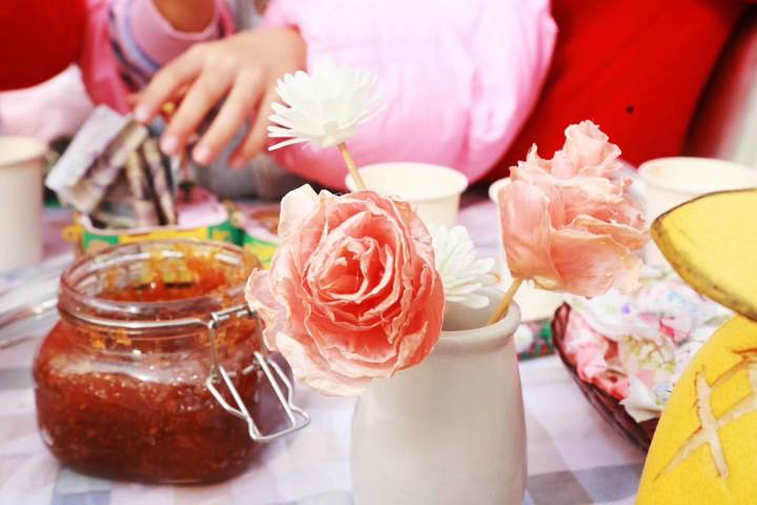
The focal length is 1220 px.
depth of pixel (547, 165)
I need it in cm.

46.5 cm.

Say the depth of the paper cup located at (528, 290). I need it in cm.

69.3 cm.

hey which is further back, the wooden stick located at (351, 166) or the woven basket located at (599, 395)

The woven basket.

